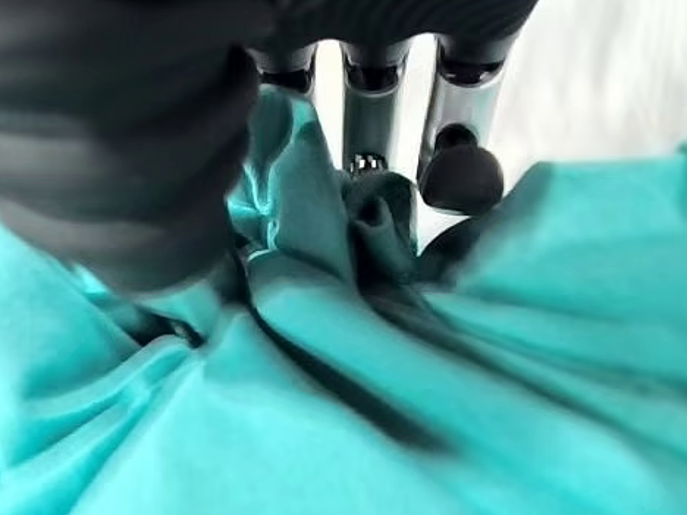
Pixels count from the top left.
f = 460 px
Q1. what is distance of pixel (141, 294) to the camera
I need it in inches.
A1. 3.3

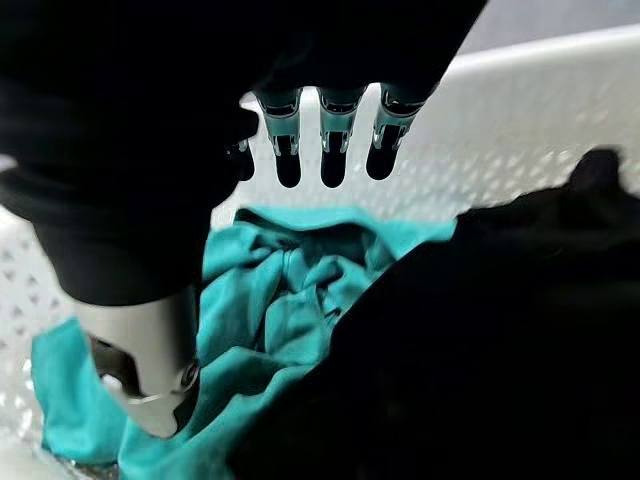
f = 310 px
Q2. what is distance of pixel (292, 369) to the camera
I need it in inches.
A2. 6.2

